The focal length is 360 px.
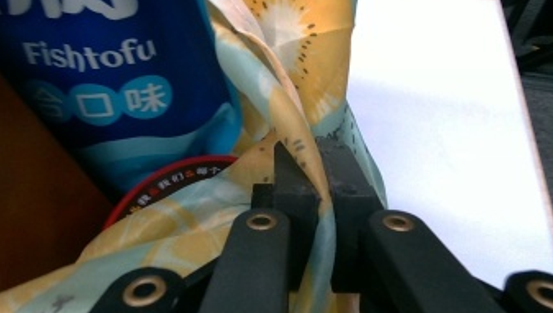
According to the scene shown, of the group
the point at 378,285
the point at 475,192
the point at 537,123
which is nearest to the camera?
the point at 378,285

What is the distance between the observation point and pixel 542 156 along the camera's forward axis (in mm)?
992

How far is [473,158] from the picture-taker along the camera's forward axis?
209mm

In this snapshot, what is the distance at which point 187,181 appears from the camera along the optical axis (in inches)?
4.92

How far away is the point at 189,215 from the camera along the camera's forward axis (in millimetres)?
91

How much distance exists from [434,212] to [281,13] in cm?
14.7

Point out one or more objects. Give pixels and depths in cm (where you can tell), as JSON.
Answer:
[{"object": "pouch", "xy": [97, 54], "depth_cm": 9.5}, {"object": "round red-rimmed label", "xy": [179, 182]}]

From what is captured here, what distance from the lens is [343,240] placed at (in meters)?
0.077

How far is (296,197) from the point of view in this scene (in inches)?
2.93

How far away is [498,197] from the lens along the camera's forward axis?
0.634 feet

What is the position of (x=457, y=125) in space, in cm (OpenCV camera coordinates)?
(11.4, -2.0, 22.3)

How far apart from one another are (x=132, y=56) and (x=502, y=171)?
0.664 feet

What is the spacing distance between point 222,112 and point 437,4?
26.0cm

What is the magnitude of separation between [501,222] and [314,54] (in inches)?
6.15

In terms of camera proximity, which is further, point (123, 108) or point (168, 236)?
point (123, 108)

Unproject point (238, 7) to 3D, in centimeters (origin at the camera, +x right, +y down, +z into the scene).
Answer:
(-0.9, -3.5, 8.2)

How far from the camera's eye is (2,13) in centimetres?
9.1

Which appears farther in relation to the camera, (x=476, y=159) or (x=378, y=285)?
(x=476, y=159)
